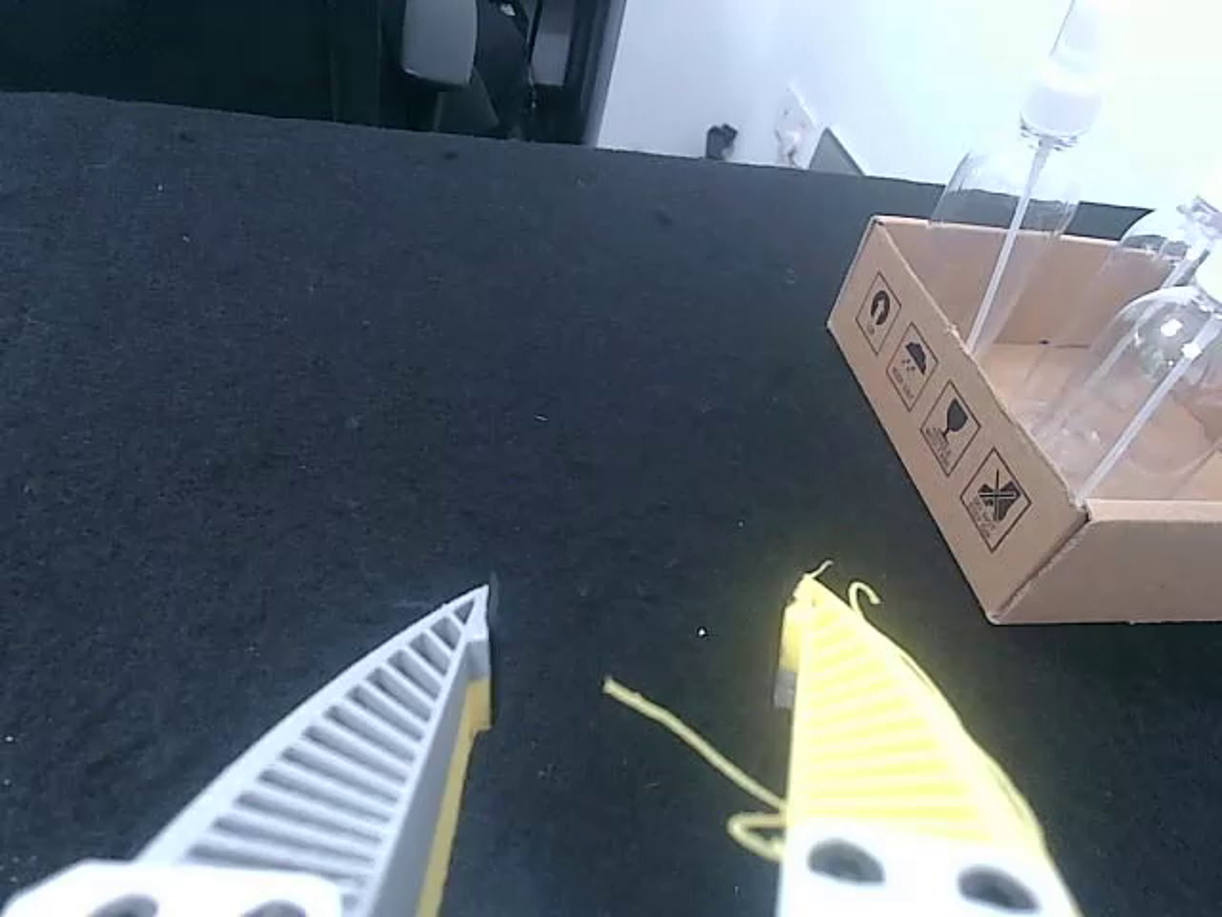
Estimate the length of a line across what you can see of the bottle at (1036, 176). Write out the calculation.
Physical span ≈ 3.5 cm
Endpoints: (990, 147), (1076, 201)
Span in pixels = √((1076 - 990)² + (201 - 147)²) = 102 px
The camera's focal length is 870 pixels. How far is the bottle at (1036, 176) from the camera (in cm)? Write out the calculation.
Distance = focal length × physical span / span in pixels = 870 × 3.5 / 102 = 29.9 cm
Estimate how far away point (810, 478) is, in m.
0.293
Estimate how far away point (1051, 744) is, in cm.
23.7
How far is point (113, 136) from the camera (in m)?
0.365
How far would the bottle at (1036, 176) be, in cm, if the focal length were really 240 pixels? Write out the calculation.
Distance = focal length × physical span / span in pixels = 240 × 3.5 / 102 = 8.2 cm
